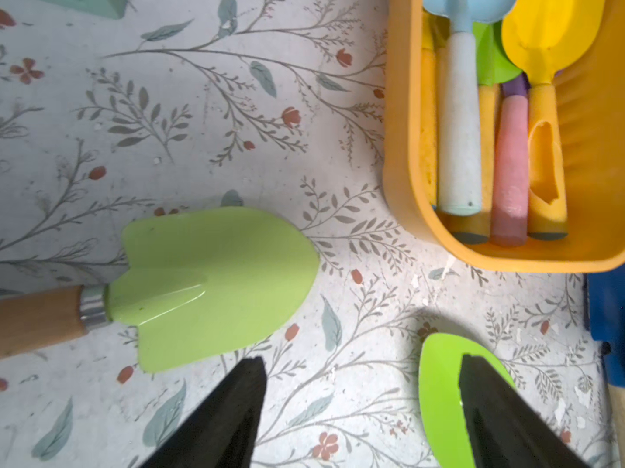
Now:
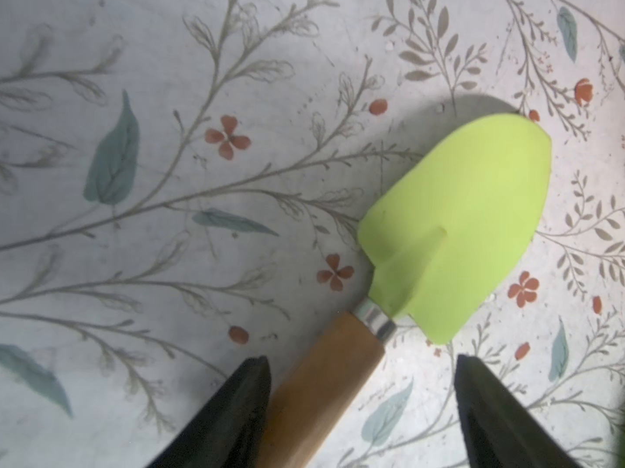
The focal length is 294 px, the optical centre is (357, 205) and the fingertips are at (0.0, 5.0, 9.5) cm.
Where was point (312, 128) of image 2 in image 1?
[38, 203]
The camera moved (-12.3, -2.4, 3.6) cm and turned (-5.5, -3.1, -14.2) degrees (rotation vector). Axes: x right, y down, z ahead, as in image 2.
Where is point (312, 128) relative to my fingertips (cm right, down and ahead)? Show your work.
Match in image 1: (38, 203)
Lens distortion: small
Without the rotation = (38, 203) rotated by (5.5, 3.1, 14.2) degrees = (79, 102)
Parallax in x = 79 - 312 = -233 px
Pixels from centre = 79 - 357 = -278 px
Depth = (focal length · move right - pixels from centre · move ahead) / parallax = (294 · (-12.3) - (-278) · 3.6) / (-233) = (-3616.2 - (-1000.8)) / (-233) = -2615.4 / (-233) = 11.2 cm
Right of the camera = (x - centre x) · depth / focal length = (312 - 357) · 11.2 / 294 = -1.7 cm
Down from the camera = (y - centre y) · depth / focal length = (128 - 205) · 11.2 / 294 = -2.9 cm
Offset = (right, down, depth) - fingertips = (-1.7, -2.9, 11.2) - (0.0, 5.0, 9.5) = (-1.7, -7.9, 1.7) cm
Between the fingers? no
